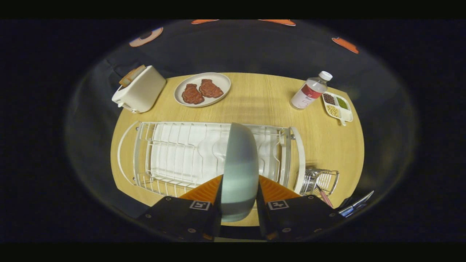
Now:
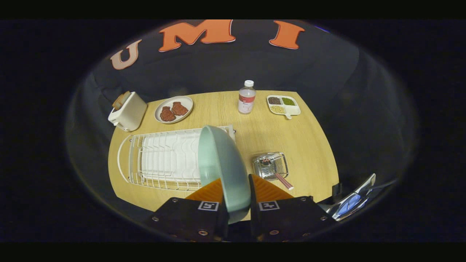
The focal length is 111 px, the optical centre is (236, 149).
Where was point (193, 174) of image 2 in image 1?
hidden
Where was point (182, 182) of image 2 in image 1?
hidden
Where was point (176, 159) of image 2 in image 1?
[195, 158]
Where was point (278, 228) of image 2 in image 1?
on the gripper
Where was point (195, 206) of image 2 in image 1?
on the gripper
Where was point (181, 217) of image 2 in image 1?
on the gripper
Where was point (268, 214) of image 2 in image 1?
on the gripper
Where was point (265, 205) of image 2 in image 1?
on the gripper
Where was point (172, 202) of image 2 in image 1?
on the gripper
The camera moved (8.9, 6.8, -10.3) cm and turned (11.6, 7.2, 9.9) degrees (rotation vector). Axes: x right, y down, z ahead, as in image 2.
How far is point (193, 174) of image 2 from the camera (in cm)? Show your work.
Same point in image 1: hidden, so can't triangulate
Depth by eye ≈ 37.0 cm
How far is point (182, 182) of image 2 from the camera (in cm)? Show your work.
Same point in image 1: hidden, so can't triangulate
Depth by eye ≈ 35.6 cm
